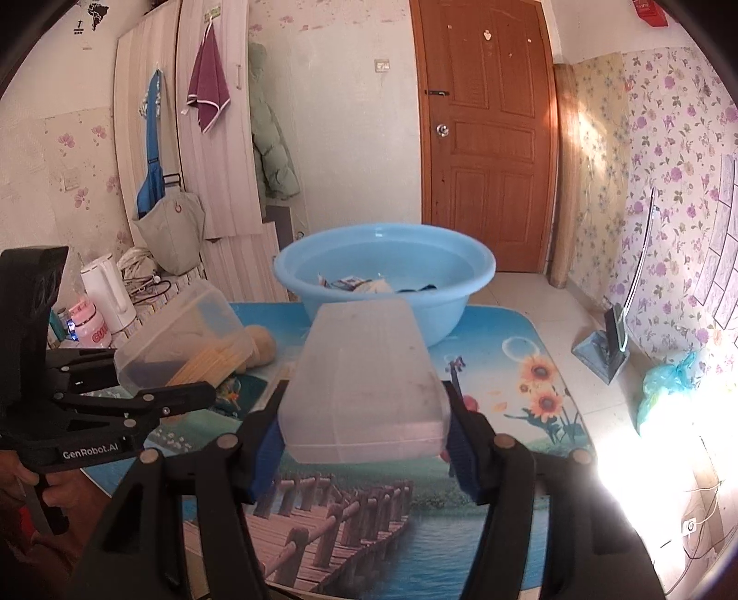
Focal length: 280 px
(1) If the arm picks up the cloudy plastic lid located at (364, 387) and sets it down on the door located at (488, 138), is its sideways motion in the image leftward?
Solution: no
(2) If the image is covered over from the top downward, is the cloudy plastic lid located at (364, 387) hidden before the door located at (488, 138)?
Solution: no
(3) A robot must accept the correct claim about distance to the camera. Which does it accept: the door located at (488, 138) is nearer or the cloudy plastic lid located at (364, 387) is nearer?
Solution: the cloudy plastic lid is nearer
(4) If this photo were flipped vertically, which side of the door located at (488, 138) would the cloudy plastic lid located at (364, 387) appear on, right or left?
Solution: left
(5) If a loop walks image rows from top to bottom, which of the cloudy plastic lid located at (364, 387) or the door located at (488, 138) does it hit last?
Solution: the cloudy plastic lid
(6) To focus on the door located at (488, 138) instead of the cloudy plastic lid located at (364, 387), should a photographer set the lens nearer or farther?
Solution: farther
